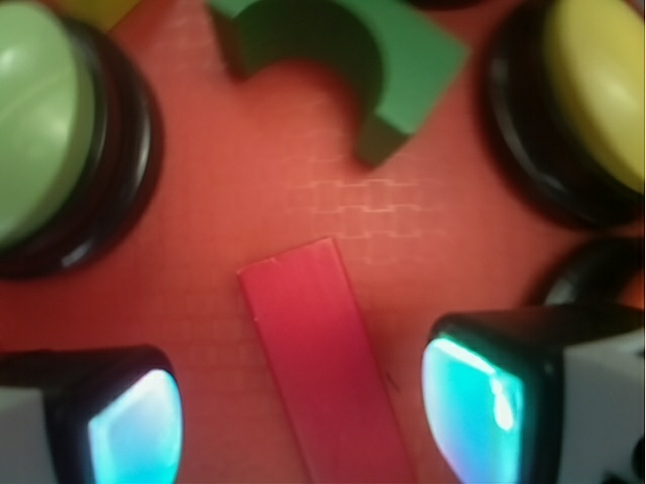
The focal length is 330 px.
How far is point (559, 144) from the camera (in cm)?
8.9
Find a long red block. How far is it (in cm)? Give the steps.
Position in the image: (301, 301)
Edges: (280, 390), (374, 358)
Span in pixels = √((374 - 280)² + (390 - 358)²) = 99 px
Physical span ≈ 2.7 cm
Distance from the camera = focal length · physical span / span in pixels = 330 · 2.7 / 99 = 9.0 cm
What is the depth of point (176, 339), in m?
0.10
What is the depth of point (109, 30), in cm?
10.2
